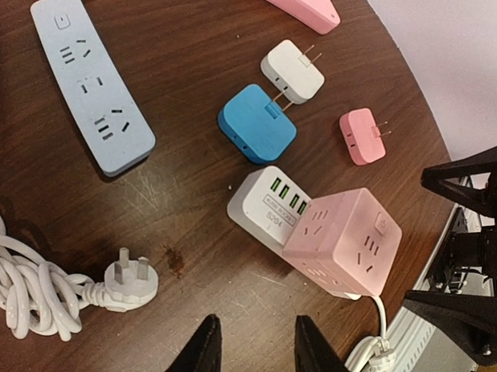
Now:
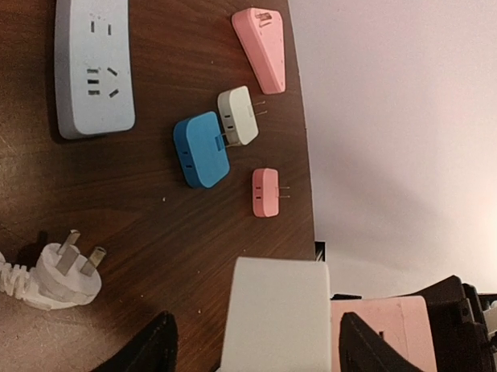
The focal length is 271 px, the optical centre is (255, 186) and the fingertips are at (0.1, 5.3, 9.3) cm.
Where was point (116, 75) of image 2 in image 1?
[121, 111]
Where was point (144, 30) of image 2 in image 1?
[147, 52]
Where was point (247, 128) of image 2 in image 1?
[306, 81]
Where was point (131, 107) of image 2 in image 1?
[147, 128]
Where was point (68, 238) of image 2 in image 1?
[120, 255]
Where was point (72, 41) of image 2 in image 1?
[73, 110]
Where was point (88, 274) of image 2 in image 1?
[144, 278]
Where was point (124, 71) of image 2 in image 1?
[127, 104]
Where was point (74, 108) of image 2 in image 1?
[96, 157]
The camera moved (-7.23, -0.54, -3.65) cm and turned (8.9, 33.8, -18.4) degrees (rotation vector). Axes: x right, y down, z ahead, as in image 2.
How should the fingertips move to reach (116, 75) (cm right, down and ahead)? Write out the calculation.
In image 1: (121, 111)
Lens distortion: large, but it has little effect on this depth
Corrected for the turn = (121, 111) rotated by (-8.9, -33.8, 18.4) degrees = (-127, 24)
Shift in x = -127 - 116 = -243 px
Pixels from centre = -127 - 255 = -382 px
Depth = (focal length · move right - pixels from centre · move ahead) / shift = (271 · (-7.23) - (-382) · (-3.65)) / (-243) = (-1959.33 - 1394.3) / (-243) = -3353.63 / (-243) = 13.8 cm
Right of the camera ≈ -8.4 cm
Down from the camera ≈ -6.7 cm
Offset = (right, down, depth) - fingertips = (-8.4, -6.7, 13.8) - (0.1, 5.3, 9.3) = (-8.5, -12.0, 4.5) cm
Between the fingers? no
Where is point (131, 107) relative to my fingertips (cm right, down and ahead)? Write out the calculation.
In image 1: (147, 128)
Lens distortion: large, but it has little effect on this depth
Corrected for the turn = (147, 128) rotated by (-8.9, -33.8, 18.4) degrees = (-82, 70)
Shift in x = -82 - 131 = -213 px
Pixels from centre = -82 - 255 = -337 px
Depth = (focal length · move right - pixels from centre · move ahead) / shift = (271 · (-7.23) - (-337) · (-3.65)) / (-213) = (-1959.33 - 1230.05) / (-213) = -3189.38 / (-213) = 15.0 cm
Right of the camera ≈ -7.7 cm
Down from the camera ≈ -4.9 cm
Offset = (right, down, depth) - fingertips = (-7.7, -4.9, 15.0) - (0.1, 5.3, 9.3) = (-7.8, -10.2, 5.7) cm
Between the fingers? no
